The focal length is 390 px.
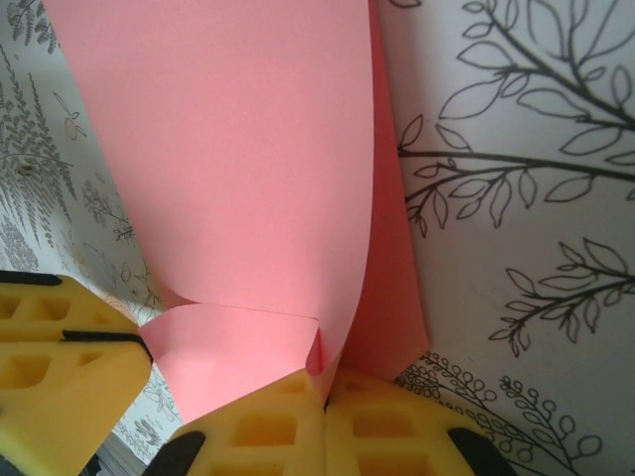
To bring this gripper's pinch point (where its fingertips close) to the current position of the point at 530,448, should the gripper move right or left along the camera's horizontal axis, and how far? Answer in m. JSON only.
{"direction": "right", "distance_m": 0.036}

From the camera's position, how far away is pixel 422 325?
7.2cm

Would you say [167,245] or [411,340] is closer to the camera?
[411,340]

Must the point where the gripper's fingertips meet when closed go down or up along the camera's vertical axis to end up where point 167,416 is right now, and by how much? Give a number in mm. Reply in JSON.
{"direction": "down", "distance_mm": 49}

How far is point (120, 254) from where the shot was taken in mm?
150

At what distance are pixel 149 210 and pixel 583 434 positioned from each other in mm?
120

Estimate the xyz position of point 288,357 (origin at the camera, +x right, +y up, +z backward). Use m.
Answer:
(-0.008, -0.031, -0.101)

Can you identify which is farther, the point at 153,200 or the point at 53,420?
the point at 153,200

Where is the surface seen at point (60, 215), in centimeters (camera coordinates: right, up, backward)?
(-12.2, 1.0, -17.9)

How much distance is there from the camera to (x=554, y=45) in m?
0.05

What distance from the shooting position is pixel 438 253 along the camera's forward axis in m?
0.07

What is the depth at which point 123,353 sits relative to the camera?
0.366 ft

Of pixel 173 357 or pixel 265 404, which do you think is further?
pixel 173 357

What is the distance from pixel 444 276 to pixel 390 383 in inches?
1.16

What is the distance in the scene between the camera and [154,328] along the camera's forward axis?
0.413ft

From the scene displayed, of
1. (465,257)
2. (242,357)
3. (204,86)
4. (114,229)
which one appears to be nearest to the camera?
(465,257)

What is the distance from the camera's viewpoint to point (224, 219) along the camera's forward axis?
0.320 feet

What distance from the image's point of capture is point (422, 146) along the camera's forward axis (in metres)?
0.06

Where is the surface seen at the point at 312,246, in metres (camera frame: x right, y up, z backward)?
(-0.002, -0.002, -0.082)

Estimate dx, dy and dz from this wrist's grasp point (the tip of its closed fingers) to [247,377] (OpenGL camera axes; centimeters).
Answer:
(-2.3, -0.7, -2.4)

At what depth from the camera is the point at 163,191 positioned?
11.2 cm

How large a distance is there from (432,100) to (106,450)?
354mm

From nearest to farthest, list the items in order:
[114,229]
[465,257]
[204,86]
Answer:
[465,257], [204,86], [114,229]

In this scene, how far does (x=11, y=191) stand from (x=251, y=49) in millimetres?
216

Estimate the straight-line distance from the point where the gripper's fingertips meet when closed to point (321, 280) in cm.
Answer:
2.8

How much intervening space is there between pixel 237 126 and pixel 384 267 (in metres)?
0.04
